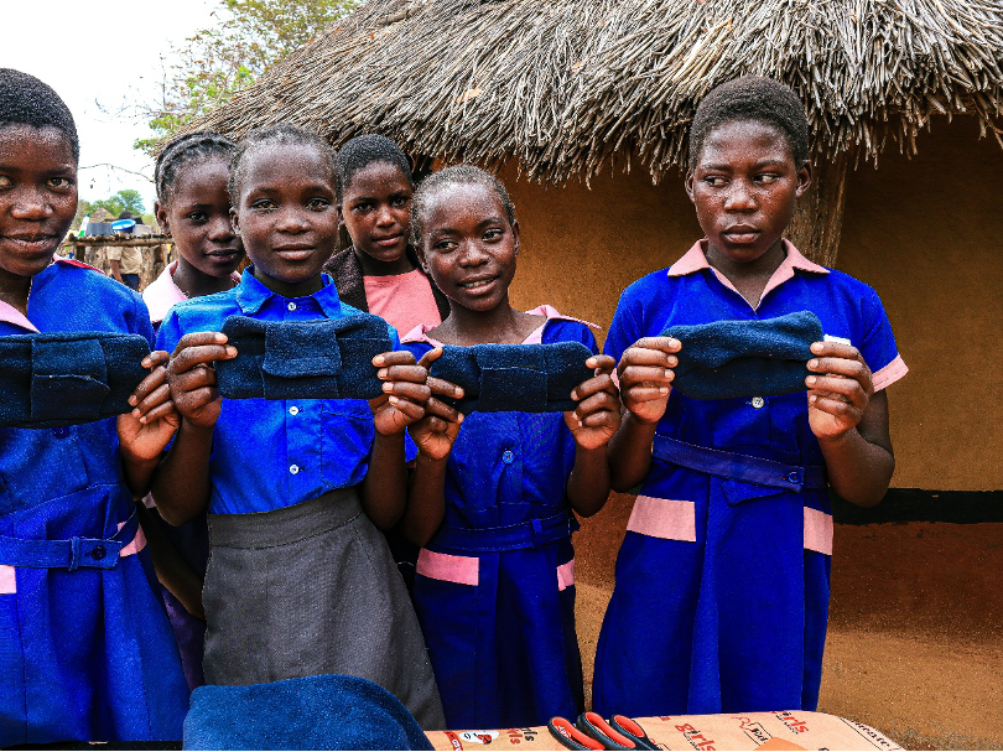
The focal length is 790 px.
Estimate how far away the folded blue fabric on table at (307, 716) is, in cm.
112.8
